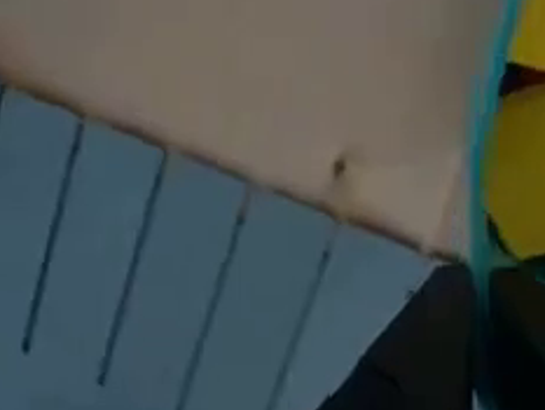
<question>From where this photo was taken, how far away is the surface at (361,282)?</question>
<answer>Approximately 26.6 cm</answer>
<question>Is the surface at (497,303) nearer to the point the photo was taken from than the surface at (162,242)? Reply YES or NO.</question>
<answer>YES</answer>
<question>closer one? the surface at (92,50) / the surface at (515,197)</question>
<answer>The surface at (515,197)</answer>
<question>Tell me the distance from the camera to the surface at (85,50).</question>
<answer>Approximately 27.6 cm</answer>
